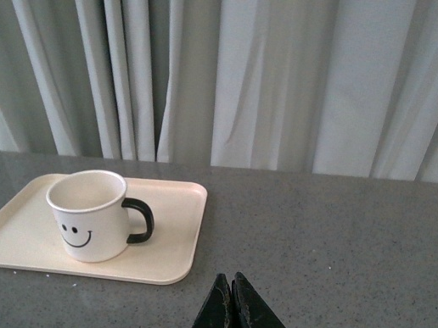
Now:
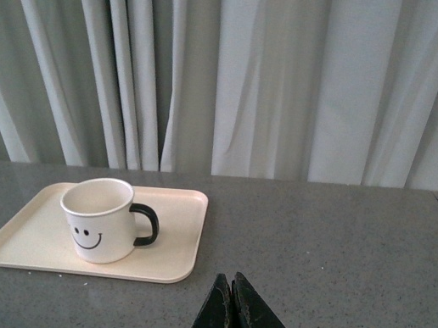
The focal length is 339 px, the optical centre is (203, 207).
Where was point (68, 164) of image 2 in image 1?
[60, 153]
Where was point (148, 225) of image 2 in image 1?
[142, 221]
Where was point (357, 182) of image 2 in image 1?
[366, 174]
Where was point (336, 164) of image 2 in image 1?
[343, 155]
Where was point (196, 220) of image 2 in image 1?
[194, 215]
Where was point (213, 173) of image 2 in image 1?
[213, 164]
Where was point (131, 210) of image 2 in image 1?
[123, 205]
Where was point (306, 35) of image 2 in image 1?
[315, 14]
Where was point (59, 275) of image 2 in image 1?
[47, 275]
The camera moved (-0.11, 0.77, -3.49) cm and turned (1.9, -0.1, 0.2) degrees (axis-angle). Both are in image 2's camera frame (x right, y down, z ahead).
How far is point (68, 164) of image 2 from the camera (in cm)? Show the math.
Same point in image 1: (60, 153)
Lens distortion: small
Without the rotation = (60, 153) rotated by (-1.9, 0.1, -0.2) degrees = (61, 165)
Parallax in x = 61 - 68 = -7 px, too small to triangulate
Estimated depth: about 75.4 cm
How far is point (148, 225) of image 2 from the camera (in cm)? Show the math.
Same point in image 1: (142, 221)
Lens distortion: small
Without the rotation = (142, 221) rotated by (-1.9, 0.1, -0.2) degrees = (143, 232)
Parallax in y = 232 - 225 = 7 px, too small to triangulate
Estimated depth: about 54.4 cm
